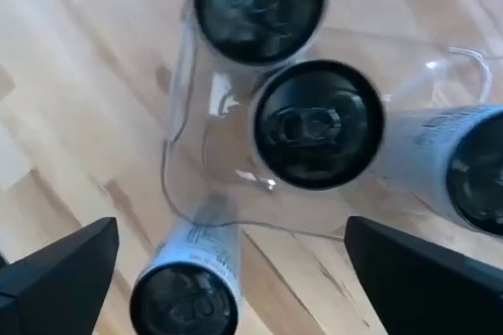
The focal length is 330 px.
Q: Shift needed to aim at the can at [186, 300], excluding any forward motion? Report lengths in centimeters. Answer in a sentence.
A: Lining up the fingers on the can at [186, 300] means moving them 2.0 centimeters to the left and 6.0 centimeters down.
Q: Looking at this photo, what's the depth of the can at [186, 300]? Report lengths in centimeters. Answer in a sentence.
A: The depth of the can at [186, 300] is 16.3 centimeters.
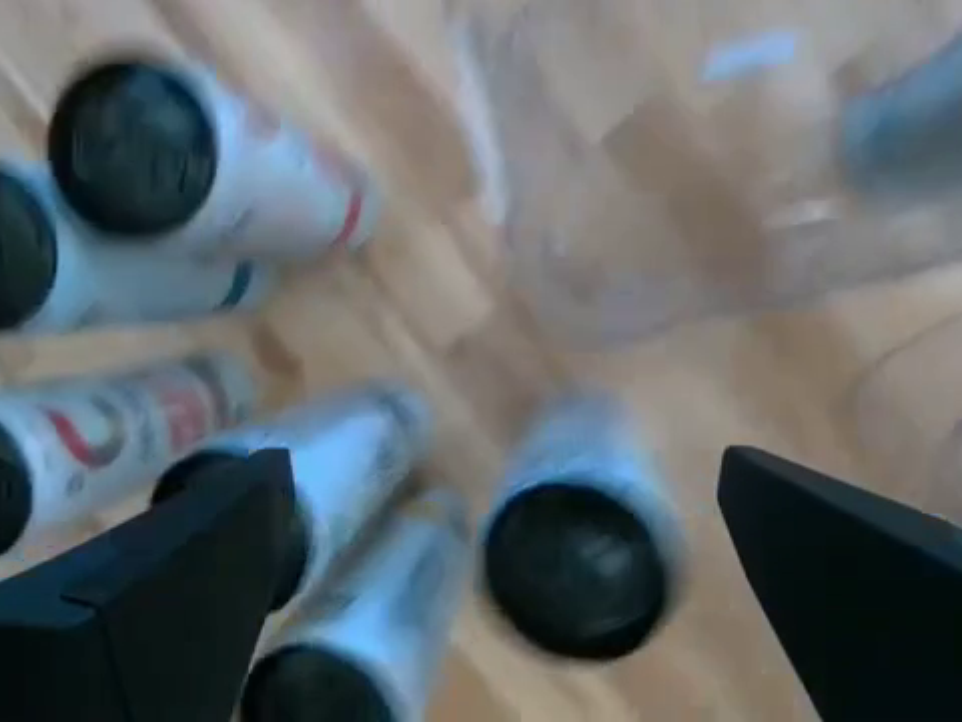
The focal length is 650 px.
Q: Looking at this photo, what's the depth of the white printed soda can at [15, 460]? Report lengths in centimeters. Answer in a sentence.
A: The depth of the white printed soda can at [15, 460] is 20.6 centimeters.
